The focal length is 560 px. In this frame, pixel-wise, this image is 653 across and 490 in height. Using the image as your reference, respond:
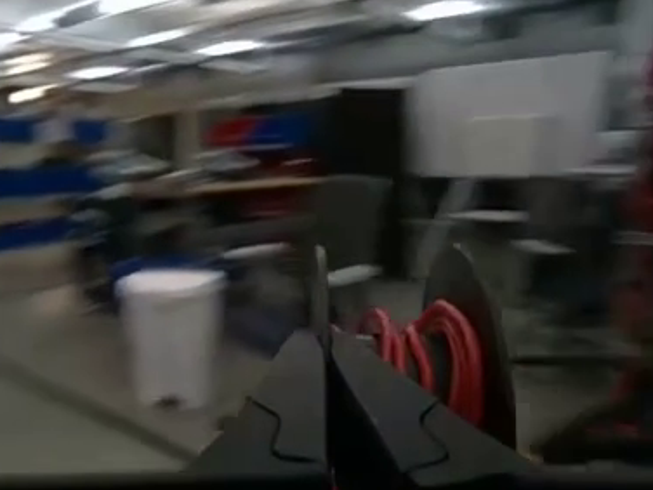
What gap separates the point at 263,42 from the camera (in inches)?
207.96

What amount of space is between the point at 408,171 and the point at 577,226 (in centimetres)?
164.3

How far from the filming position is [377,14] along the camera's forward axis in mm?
5059

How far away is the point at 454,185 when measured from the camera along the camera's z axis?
4507mm

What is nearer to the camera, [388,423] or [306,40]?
[388,423]

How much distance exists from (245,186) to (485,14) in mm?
2685

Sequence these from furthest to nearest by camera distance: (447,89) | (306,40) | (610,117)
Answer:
(306,40), (447,89), (610,117)

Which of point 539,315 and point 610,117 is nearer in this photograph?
point 539,315

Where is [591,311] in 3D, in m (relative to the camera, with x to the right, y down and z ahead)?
(1.311, 0.335, 2.885)

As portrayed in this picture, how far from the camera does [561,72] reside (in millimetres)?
4207

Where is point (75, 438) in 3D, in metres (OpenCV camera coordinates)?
(-1.067, 0.824, 2.285)

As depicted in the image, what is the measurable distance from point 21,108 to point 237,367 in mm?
3109

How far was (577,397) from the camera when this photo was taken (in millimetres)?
2683

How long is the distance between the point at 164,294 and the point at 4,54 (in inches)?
150.90

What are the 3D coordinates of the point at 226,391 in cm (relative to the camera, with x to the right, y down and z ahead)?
(-49.8, 73.0, 274.5)

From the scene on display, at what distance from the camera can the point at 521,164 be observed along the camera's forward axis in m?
4.31

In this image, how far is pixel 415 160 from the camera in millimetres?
4558

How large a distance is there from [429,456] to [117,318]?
4128 millimetres

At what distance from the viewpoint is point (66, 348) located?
333.8cm

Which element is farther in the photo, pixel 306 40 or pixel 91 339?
pixel 306 40

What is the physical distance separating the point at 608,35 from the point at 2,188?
16.194 feet

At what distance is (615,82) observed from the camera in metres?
4.05

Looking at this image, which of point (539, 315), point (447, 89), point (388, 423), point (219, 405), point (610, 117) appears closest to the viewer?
point (388, 423)
